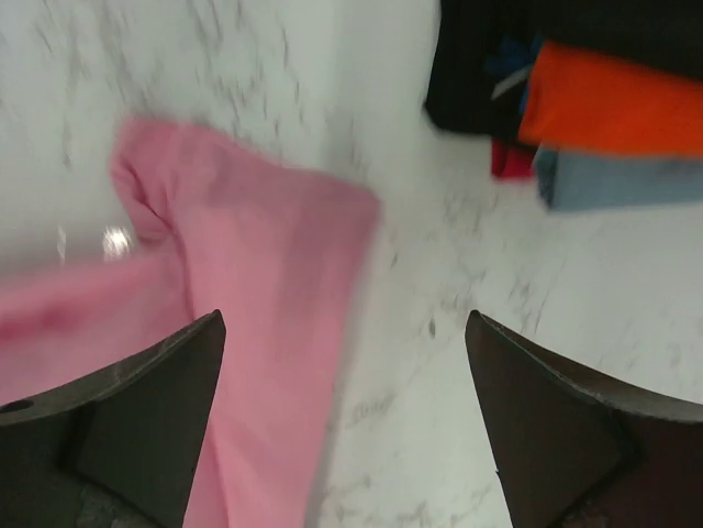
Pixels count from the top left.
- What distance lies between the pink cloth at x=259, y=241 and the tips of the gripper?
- roughly 14.0 cm
